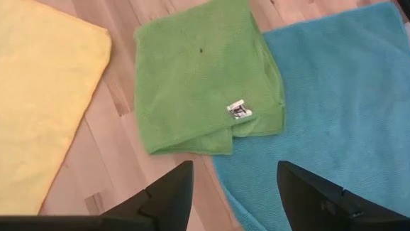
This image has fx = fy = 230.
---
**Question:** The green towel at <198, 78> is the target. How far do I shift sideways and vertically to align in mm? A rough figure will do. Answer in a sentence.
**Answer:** The sideways and vertical offset from the gripper's axis to the green towel at <198, 78> is 30mm left and 15mm up.

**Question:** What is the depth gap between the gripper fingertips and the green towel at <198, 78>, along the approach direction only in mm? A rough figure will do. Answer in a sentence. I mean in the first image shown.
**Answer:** The forward offset of the green towel at <198, 78> from the gripper's fingertips along the gripper's axis is 188mm.

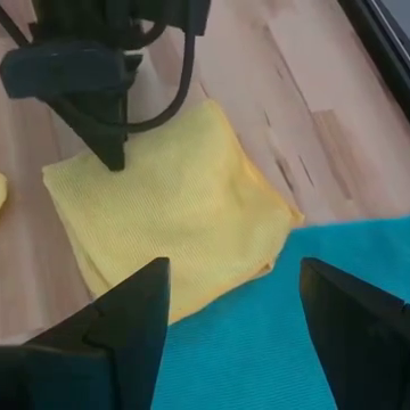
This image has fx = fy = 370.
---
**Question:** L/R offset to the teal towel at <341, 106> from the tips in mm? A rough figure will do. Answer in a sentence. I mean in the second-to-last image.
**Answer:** The left/right gap between the gripper fingers and the teal towel at <341, 106> measures 152mm right.

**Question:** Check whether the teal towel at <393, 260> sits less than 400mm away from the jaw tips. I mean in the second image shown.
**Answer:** yes

